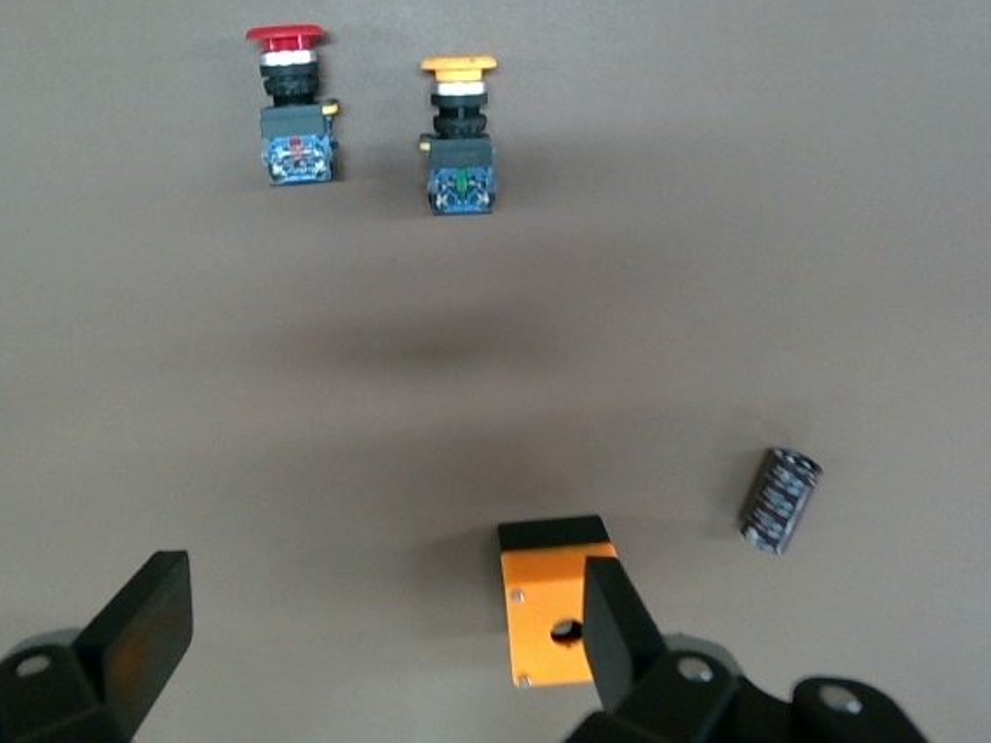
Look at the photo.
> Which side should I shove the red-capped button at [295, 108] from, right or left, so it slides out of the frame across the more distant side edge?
Left
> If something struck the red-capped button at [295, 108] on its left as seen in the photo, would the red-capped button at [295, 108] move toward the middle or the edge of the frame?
The middle
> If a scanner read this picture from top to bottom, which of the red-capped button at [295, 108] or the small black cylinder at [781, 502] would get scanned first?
The red-capped button
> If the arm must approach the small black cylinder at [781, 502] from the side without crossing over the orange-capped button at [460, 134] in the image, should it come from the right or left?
Right
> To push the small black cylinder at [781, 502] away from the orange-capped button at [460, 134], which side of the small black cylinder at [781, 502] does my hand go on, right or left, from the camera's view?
Left
